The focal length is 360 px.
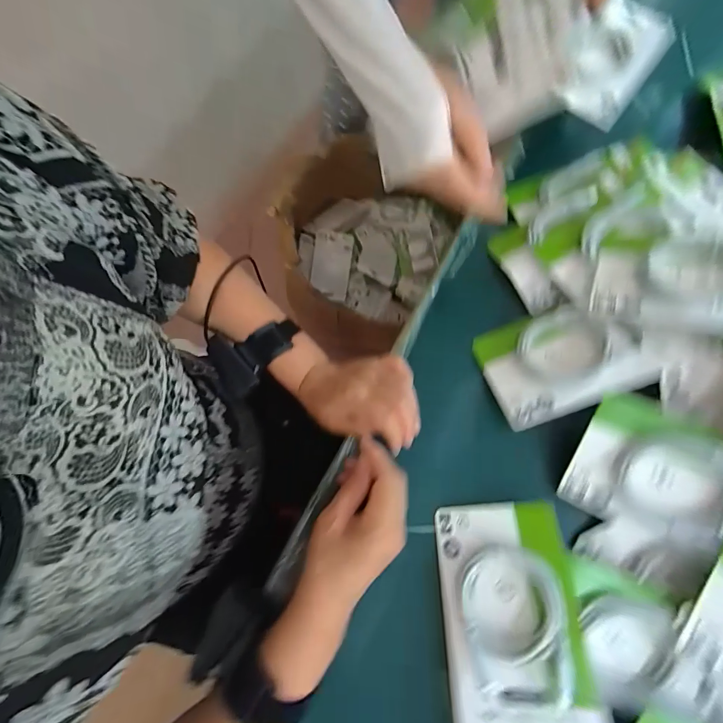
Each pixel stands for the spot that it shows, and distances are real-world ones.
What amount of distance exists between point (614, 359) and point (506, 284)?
5.77 inches

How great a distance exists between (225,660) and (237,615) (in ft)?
0.09

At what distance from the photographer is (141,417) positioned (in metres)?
0.23

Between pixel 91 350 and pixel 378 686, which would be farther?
pixel 378 686

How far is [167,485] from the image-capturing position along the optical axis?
25.9 cm

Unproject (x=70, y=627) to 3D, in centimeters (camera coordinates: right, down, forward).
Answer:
(-14.8, 13.5, 18.2)

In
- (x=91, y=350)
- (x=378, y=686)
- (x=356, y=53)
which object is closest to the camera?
(x=91, y=350)

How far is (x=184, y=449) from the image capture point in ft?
0.90

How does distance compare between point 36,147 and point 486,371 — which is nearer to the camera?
point 36,147

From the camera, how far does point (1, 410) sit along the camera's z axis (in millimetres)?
167

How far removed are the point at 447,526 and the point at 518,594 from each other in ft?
0.24

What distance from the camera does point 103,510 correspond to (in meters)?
0.21

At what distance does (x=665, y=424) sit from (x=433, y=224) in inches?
31.30

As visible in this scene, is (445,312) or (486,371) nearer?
(486,371)

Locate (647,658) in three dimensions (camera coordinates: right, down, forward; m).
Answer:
(0.225, 0.234, 0.282)

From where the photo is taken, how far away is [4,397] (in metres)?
0.17

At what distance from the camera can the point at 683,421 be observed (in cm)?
29.6

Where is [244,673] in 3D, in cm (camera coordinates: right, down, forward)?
(-8.3, 22.1, 25.4)

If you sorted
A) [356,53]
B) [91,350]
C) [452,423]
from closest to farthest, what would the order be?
[91,350]
[356,53]
[452,423]

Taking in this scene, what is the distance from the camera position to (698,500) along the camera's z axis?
28.8 cm

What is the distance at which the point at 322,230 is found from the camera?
3.201 feet

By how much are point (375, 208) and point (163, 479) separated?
0.96m

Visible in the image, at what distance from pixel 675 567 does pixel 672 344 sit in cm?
18.1
